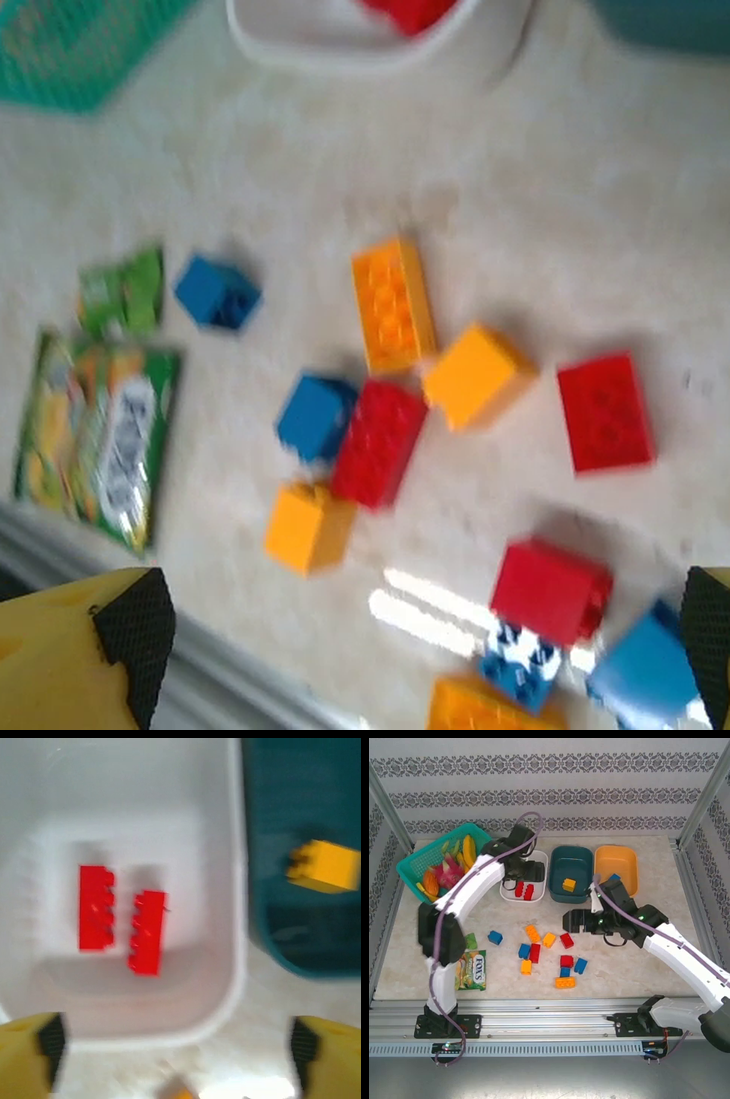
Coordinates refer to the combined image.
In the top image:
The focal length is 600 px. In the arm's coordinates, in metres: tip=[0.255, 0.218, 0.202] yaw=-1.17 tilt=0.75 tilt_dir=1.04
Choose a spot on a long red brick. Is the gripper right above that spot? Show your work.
Long red brick: pixel (379, 441)
Where the gripper would land: (642, 499)
Error right in the image ≈ -0.122 m
Error up in the image ≈ 0.027 m
Image right, in the arm's axes = (cos(yaw), sin(yaw)) = (cos(-1.17), sin(-1.17)) = (0.390, -0.921)
Image up, in the arm's axes = (-sin(yaw), cos(yaw)) = (0.921, 0.390)
Move = error right * image right + error up * image up = -0.122 * (0.390, -0.921) + 0.027 * (0.921, 0.390) = (-0.023, 0.123) m
New position = tip + move = (0.255, 0.218) + (-0.023, 0.123) = (0.232, 0.341) m
Length of the move = sqrt((-0.023)^2 + 0.123^2) = 0.125 m
Lined up (within 0.02 m)? 0.125 >= 0.02, so no
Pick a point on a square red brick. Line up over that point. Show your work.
Square red brick: pixel (604, 411)
Where the gripper would land: (642, 499)
Error right in the image ≈ -0.009 m
Error up in the image ≈ 0.038 m
Image right, in the arm's axes = (cos(yaw), sin(yaw)) = (cos(-1.17), sin(-1.17)) = (0.390, -0.921)
Image up, in the arm's axes = (-sin(yaw), cos(yaw)) = (0.921, 0.390)
Move = error right * image right + error up * image up = -0.009 * (0.390, -0.921) + 0.038 * (0.921, 0.390) = (0.031, 0.023) m
New position = tip + move = (0.255, 0.218) + (0.031, 0.023) = (0.286, 0.241) m
Length of the move = sqrt(0.031^2 + 0.023^2) = 0.039 m
Lined up before moving (within 0.02 m)? 0.039 >= 0.02, so no
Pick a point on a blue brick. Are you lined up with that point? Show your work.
Blue brick: pixel (315, 414)
Where the gripper would land: (642, 499)
Error right in the image ≈ -0.154 m
Error up in the image ≈ 0.040 m
Image right, in the arm's axes = (cos(yaw), sin(yaw)) = (cos(-1.17), sin(-1.17)) = (0.390, -0.921)
Image up, in the arm's axes = (-sin(yaw), cos(yaw)) = (0.921, 0.390)
Move = error right * image right + error up * image up = -0.154 * (0.390, -0.921) + 0.040 * (0.921, 0.390) = (-0.023, 0.157) m
New position = tip + move = (0.255, 0.218) + (-0.023, 0.157) = (0.232, 0.375) m
Length of the move = sqrt((-0.023)^2 + 0.157^2) = 0.159 m
Lined up (within 0.02 m)? 0.159 >= 0.02, so no
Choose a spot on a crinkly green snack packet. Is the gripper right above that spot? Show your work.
Crinkly green snack packet: pixel (98, 434)
Where the gripper would land: (642, 499)
Error right in the image ≈ -0.345 m
Error up in the image ≈ 0.033 m
Image right, in the arm's axes = (cos(yaw), sin(yaw)) = (cos(-1.17), sin(-1.17)) = (0.390, -0.921)
Image up, in the arm's axes = (-sin(yaw), cos(yaw)) = (0.921, 0.390)
Move = error right * image right + error up * image up = -0.345 * (0.390, -0.921) + 0.033 * (0.921, 0.390) = (-0.104, 0.331) m
New position = tip + move = (0.255, 0.218) + (-0.104, 0.331) = (0.151, 0.549) m
Length of the move = sqrt((-0.104)^2 + 0.331^2) = 0.347 m
Lined up (within 0.02 m)? 0.347 >= 0.02, so no
